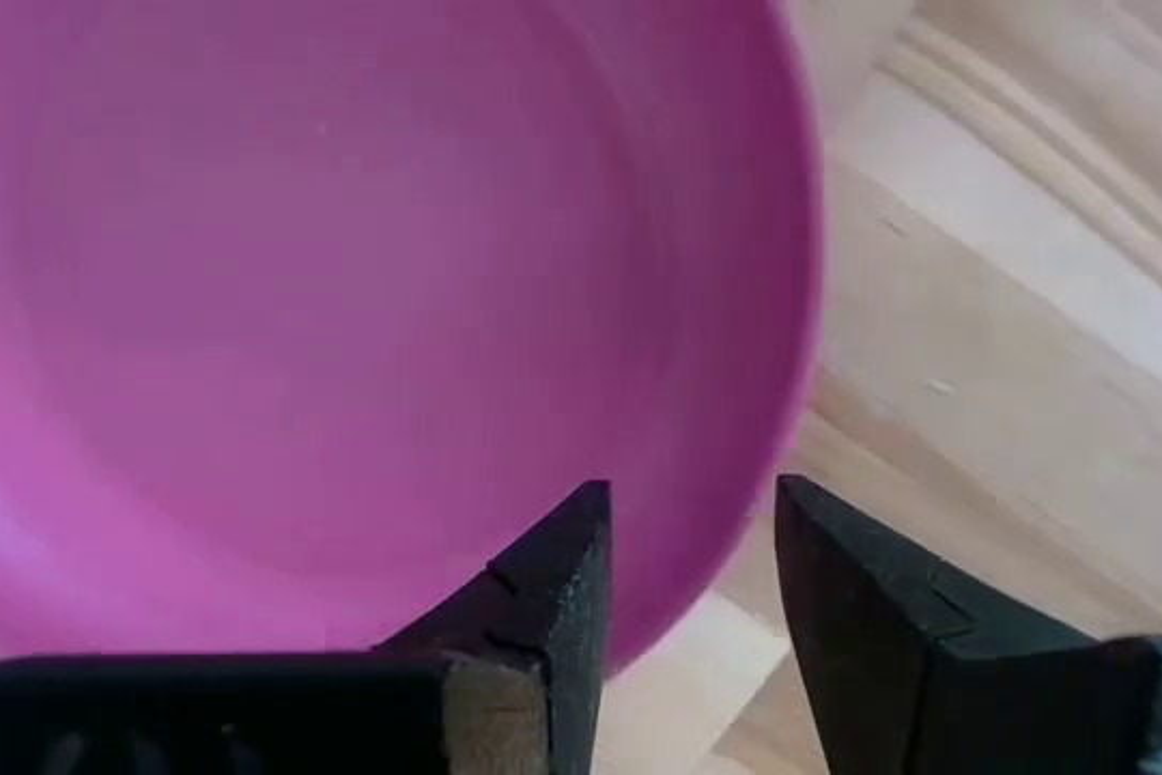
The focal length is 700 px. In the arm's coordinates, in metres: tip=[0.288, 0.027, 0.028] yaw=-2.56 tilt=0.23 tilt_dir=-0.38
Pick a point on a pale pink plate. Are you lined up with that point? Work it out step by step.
Pale pink plate: pixel (375, 248)
Where the gripper would land: (706, 447)
Error right in the picture ~ -0.070 m
Error up in the picture ~ 0.040 m
Picture right, in the arm's axes = (cos(yaw), sin(yaw)) = (cos(-2.56), sin(-2.56)) = (-0.836, -0.549)
Picture up, in the arm's axes = (-sin(yaw), cos(yaw)) = (0.549, -0.836)
Move = error right * picture right + error up * picture up = -0.070 * (-0.836, -0.549) + 0.040 * (0.549, -0.836) = (0.080, 0.005) m
New position = tip + move = (0.288, 0.027) + (0.080, 0.005) = (0.368, 0.032) m
Length of the move = sqrt(0.080**2 + 0.005**2) = 0.080 m
Lined up (within 0.02 m)? 0.080 >= 0.02, so no
